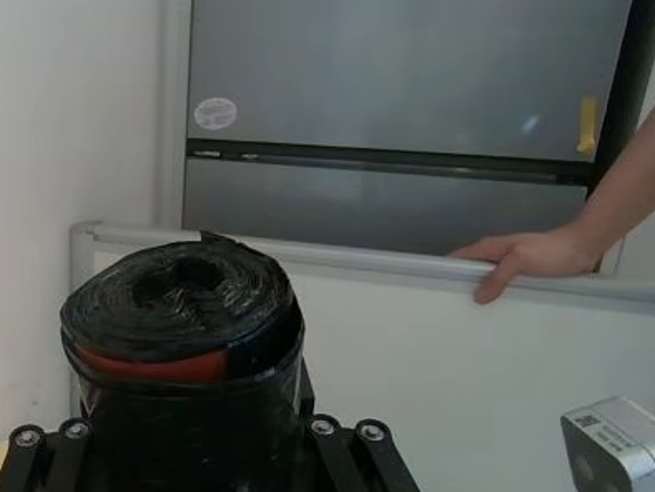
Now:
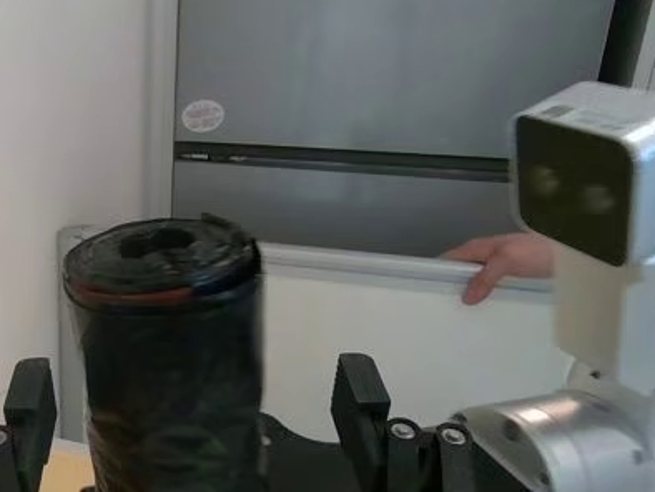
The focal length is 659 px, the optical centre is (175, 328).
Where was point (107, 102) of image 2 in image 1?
[119, 99]
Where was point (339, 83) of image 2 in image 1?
[352, 82]
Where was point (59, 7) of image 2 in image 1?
[73, 4]
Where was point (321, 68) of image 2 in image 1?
[334, 67]
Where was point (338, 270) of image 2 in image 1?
[350, 267]
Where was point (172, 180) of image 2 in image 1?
[183, 177]
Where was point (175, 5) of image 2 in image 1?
[188, 3]
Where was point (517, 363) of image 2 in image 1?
[529, 361]
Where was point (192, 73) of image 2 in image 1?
[204, 71]
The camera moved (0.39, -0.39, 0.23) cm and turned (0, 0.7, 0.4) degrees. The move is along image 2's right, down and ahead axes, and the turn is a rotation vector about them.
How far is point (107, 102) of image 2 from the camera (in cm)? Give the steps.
Match in image 1: (119, 99)
Lens distortion: small
With the camera's turn undone = (119, 99) rotated by (0, -0.7, -0.4) degrees = (109, 99)
Parallax in y = 99 - 102 = -3 px, too small to triangulate
Depth ≈ 85.3 cm
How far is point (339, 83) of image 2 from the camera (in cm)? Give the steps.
Match in image 1: (352, 82)
Lens distortion: small
With the camera's turn undone = (352, 82) rotated by (0, -0.7, -0.4) degrees = (342, 82)
Parallax in x = 342 - 339 = 3 px, too small to triangulate
Depth ≈ 90.6 cm
